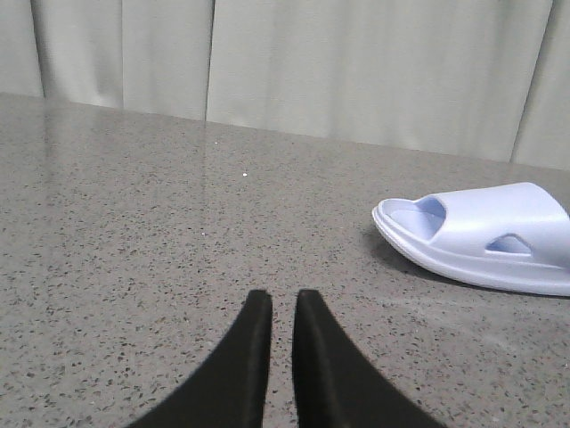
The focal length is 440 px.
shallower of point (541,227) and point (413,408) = point (413,408)
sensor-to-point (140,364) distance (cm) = 21
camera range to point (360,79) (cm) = 61
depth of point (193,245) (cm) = 32
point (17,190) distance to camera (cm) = 36
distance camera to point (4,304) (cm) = 24
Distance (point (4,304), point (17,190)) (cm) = 16
